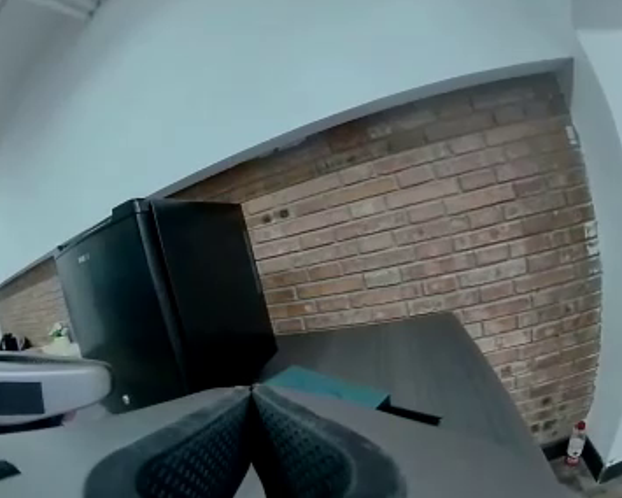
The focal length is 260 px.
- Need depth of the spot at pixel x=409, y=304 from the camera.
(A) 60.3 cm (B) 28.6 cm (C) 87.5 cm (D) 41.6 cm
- (C) 87.5 cm
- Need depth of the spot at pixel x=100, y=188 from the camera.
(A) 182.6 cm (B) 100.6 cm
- (B) 100.6 cm
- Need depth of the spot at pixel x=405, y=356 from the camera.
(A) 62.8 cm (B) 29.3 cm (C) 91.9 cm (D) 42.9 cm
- (A) 62.8 cm
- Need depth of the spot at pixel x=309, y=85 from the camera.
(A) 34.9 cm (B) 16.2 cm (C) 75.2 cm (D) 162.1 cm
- (C) 75.2 cm
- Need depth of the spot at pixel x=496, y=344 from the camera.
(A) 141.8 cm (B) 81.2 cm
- (B) 81.2 cm
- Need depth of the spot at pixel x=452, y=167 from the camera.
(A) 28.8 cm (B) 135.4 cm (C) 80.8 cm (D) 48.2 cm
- (C) 80.8 cm
